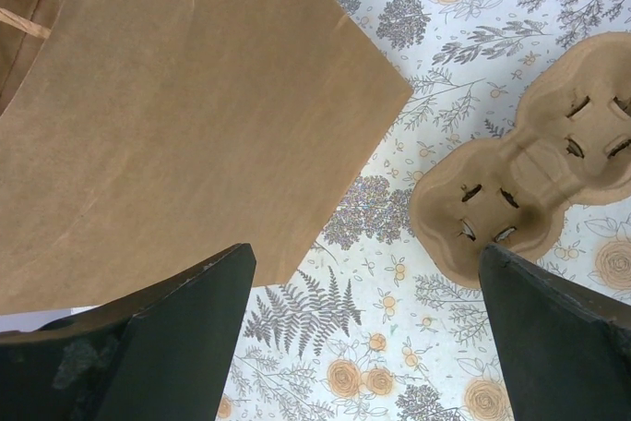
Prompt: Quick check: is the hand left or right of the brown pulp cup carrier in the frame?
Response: left

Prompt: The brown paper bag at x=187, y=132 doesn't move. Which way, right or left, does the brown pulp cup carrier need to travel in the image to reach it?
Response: left

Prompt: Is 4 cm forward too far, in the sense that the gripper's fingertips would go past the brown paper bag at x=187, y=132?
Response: no

